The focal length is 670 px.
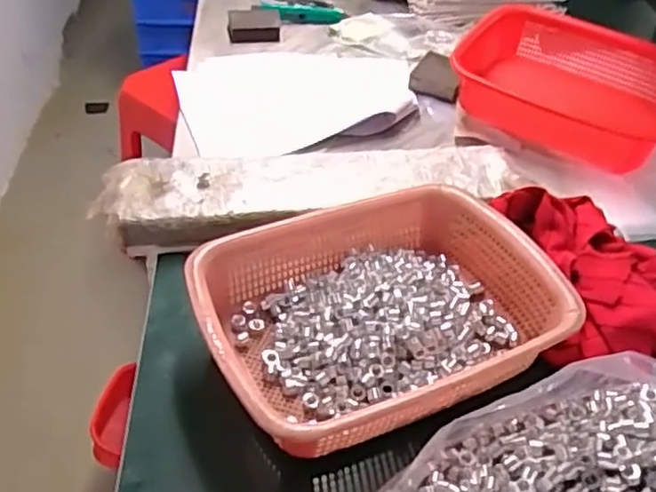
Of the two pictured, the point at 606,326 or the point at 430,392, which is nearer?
the point at 430,392

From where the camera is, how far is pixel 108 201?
0.682 metres

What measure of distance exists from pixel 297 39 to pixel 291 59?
0.056 metres

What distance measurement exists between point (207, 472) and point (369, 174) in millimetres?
370

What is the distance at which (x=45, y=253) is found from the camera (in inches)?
70.66

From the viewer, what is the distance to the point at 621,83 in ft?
2.991

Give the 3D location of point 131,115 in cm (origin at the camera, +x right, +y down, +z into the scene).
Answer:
(-40.5, -26.8, 138.0)

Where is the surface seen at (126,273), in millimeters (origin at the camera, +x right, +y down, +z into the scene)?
(-520, 72, 1733)

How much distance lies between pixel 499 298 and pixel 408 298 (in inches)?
4.00

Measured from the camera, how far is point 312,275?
62.4 centimetres

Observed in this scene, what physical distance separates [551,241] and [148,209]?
40.1 centimetres

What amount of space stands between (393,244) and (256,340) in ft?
0.579

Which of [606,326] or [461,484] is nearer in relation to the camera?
[461,484]

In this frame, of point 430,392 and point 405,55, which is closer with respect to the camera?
point 430,392

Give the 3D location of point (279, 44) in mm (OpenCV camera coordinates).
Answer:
(-74, -308, 1025)

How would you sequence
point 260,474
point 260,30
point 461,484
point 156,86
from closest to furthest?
point 461,484, point 260,474, point 260,30, point 156,86

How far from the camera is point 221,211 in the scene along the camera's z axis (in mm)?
670

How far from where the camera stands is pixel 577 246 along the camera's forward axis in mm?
667

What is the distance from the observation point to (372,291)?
1.914 feet

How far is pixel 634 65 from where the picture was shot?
90.8 centimetres

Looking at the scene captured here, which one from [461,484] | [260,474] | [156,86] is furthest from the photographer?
[156,86]

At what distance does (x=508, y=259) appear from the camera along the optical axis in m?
0.622

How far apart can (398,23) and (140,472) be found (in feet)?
2.643
